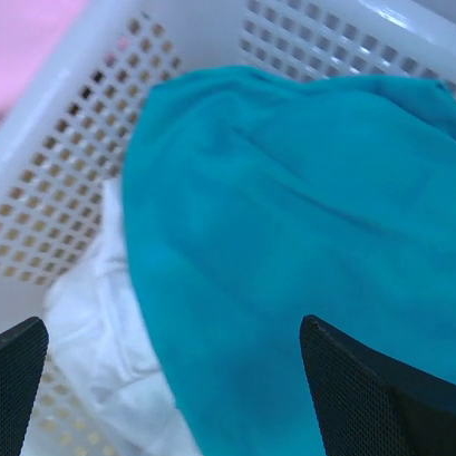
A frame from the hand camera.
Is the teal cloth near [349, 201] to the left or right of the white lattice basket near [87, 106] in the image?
right
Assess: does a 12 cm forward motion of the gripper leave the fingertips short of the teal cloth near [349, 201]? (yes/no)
No
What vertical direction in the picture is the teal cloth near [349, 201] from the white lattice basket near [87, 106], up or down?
down
